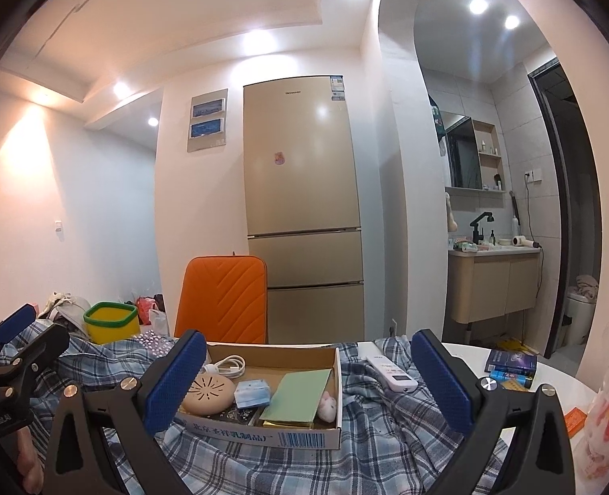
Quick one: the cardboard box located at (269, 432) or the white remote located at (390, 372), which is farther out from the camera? the white remote
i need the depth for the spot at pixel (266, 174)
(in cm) 109.3 cm
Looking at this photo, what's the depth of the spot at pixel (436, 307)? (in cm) 115.7 cm
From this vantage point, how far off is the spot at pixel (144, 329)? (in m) 2.242 m
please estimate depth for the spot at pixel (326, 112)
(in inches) 41.7 in
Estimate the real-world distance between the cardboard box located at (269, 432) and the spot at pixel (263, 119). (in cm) 120.8 cm
